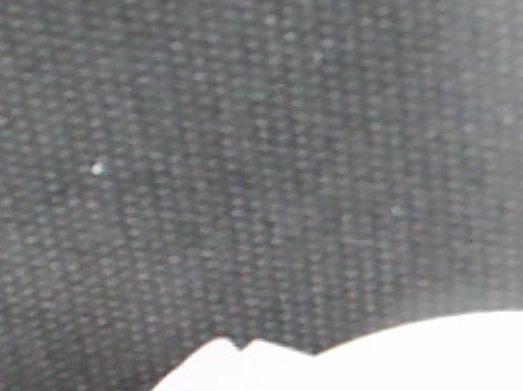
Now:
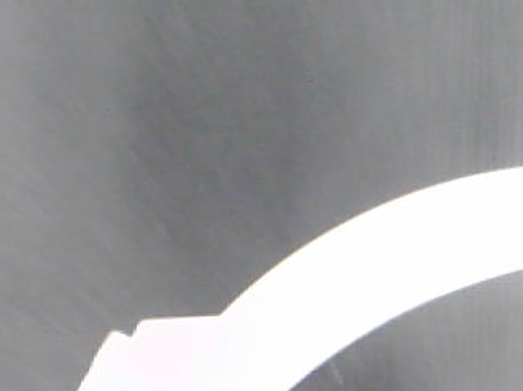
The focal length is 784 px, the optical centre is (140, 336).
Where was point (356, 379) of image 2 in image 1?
[96, 180]
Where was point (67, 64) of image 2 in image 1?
out of view
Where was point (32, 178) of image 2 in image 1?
out of view
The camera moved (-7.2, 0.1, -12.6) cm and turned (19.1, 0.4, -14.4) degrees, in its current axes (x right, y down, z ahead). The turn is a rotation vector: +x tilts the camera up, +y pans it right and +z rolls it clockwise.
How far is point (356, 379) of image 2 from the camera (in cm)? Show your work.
Same point in image 1: (96, 180)
Lens distortion: small
Without the rotation = (96, 180) rotated by (-19.1, -0.4, 14.4) degrees = (98, 435)
Parallax in x = 98 - 356 = -258 px
Pixels from centre = 98 - 140 = -42 px
Depth = (focal length × move right - pixels from centre × move ahead) / parallax = (784 × (-7.2) - (-42) × (-12.6)) / (-258) = (-5644.8 - 529.2) / (-258) = -6174 / (-258) = 23.9 cm
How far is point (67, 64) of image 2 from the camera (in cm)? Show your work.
Same point in image 1: out of view, so can't triangulate
Depth by eye ≈ 24.6 cm
